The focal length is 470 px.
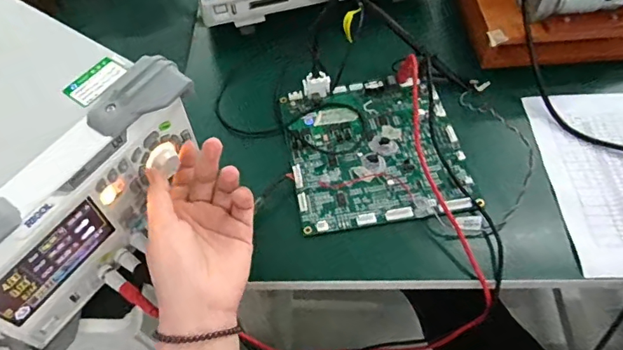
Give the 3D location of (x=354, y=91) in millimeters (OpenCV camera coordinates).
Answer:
(49, -100, 564)

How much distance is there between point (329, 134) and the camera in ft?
1.728

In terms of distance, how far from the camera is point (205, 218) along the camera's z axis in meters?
0.387

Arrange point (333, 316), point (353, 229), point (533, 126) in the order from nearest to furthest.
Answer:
point (353, 229) < point (533, 126) < point (333, 316)

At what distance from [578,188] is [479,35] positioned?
20.9cm

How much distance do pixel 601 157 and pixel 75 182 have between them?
493mm

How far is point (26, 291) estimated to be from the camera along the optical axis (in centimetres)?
34.5

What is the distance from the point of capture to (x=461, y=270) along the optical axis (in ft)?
1.450

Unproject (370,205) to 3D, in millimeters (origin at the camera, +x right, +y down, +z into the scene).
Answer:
(57, 30, 474)

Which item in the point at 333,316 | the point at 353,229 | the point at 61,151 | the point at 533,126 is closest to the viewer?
the point at 61,151

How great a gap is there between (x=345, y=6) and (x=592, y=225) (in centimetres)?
34.9

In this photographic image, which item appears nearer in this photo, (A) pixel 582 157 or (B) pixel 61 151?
(B) pixel 61 151

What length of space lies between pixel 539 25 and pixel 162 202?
1.423 feet

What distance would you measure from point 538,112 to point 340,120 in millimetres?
215

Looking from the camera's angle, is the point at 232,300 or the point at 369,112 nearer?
the point at 232,300

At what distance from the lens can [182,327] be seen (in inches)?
13.14

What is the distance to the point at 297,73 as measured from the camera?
56.8cm

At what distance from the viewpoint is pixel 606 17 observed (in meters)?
0.519

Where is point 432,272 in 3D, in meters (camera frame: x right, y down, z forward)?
(0.111, 0.091, 0.448)

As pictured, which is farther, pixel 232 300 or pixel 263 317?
pixel 263 317

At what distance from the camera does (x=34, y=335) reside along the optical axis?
1.238ft

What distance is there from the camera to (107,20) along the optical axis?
0.632 meters

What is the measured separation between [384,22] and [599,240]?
31.8 cm
